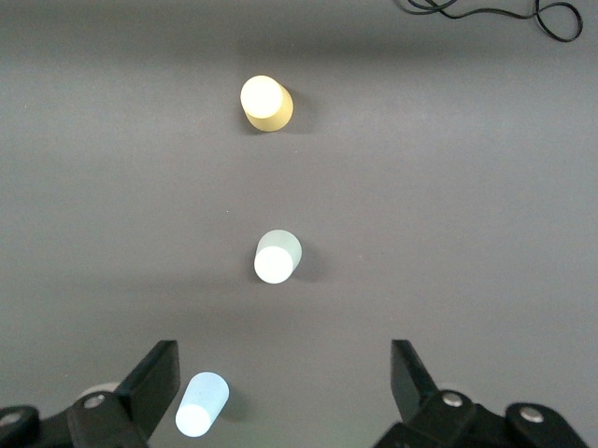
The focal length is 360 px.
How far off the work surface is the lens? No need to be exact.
roughly 23 inches
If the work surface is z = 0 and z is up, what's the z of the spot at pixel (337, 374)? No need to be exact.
roughly 0 inches
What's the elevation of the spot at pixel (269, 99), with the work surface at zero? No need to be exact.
roughly 3 inches
